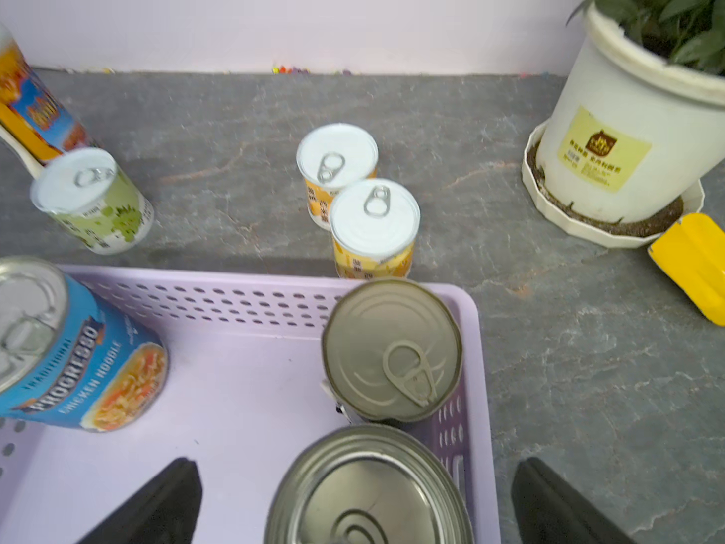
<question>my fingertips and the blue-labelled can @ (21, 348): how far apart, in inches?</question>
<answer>I estimate 7.9 inches.</answer>
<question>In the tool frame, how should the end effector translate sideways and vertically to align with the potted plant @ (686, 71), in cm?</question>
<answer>It's 20.5 centimeters to the right and 10.9 centimeters up.</answer>
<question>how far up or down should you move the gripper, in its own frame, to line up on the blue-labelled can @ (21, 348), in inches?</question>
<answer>The gripper should go 0.8 inches down.</answer>
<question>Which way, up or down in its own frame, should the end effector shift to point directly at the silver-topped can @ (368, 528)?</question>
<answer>You'd move down.</answer>
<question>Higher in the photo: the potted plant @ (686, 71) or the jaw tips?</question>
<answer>The potted plant @ (686, 71) is higher in the photo.</answer>
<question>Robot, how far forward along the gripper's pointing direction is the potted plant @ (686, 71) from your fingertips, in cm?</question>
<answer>18.0 centimeters ahead.</answer>
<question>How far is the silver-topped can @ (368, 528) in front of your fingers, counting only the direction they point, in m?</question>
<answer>About 0.021 meters along the axis.</answer>
